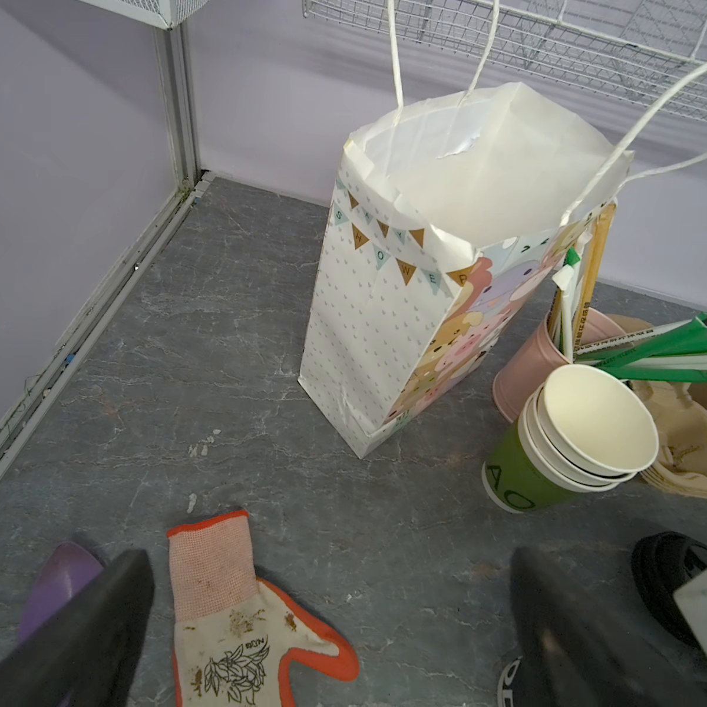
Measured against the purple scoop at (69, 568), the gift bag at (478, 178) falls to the right in the image.
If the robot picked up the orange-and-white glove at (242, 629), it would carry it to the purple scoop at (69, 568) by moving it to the left in the frame.
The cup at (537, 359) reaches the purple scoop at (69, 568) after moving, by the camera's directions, 42.2cm to the left, 15.2cm down and 9.6cm back.
